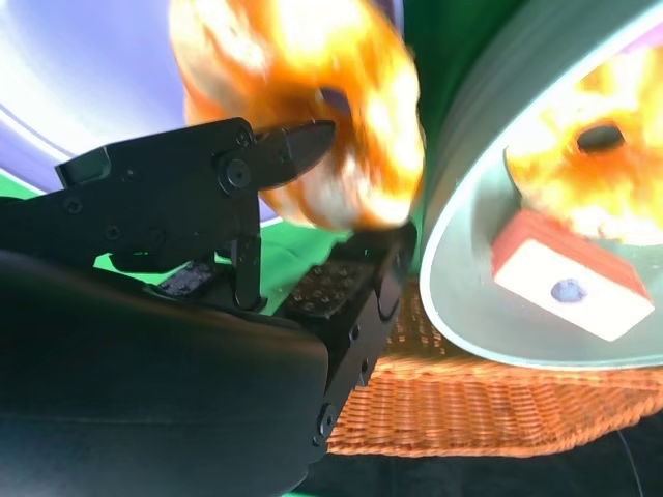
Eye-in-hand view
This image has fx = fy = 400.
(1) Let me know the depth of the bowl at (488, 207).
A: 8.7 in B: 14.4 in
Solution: A
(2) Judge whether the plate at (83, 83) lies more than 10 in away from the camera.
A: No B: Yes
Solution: A
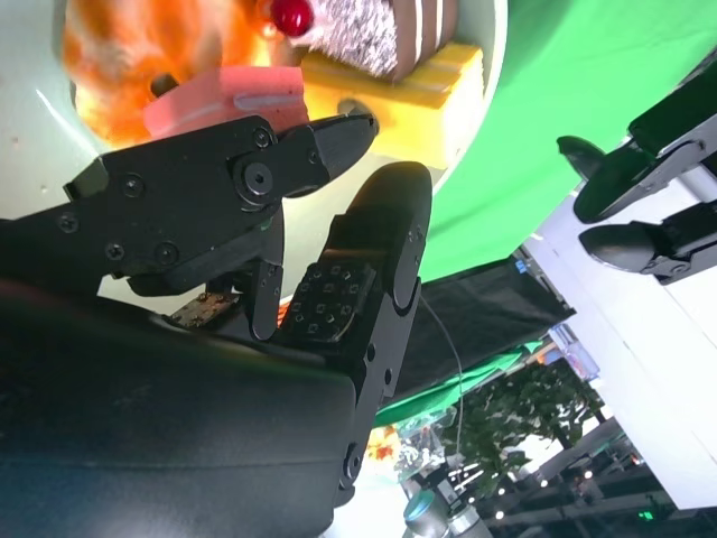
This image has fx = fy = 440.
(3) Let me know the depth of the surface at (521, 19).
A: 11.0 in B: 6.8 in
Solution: A
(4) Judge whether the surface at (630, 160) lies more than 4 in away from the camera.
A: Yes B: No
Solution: A
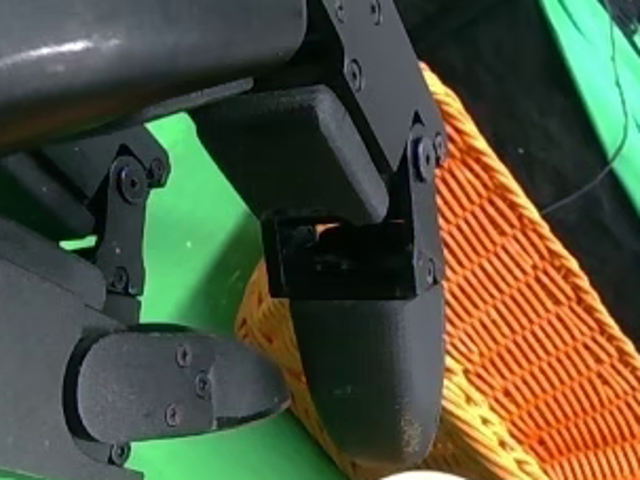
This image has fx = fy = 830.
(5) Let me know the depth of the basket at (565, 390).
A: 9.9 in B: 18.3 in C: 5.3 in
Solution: B
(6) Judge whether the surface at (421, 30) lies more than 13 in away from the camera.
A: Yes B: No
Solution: A
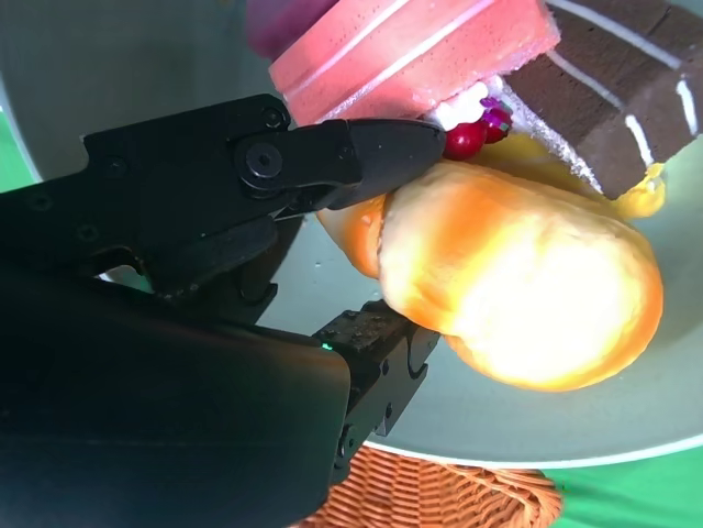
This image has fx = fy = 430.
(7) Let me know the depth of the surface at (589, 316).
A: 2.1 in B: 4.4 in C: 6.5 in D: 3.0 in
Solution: B
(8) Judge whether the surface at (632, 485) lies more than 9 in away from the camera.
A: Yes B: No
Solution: A
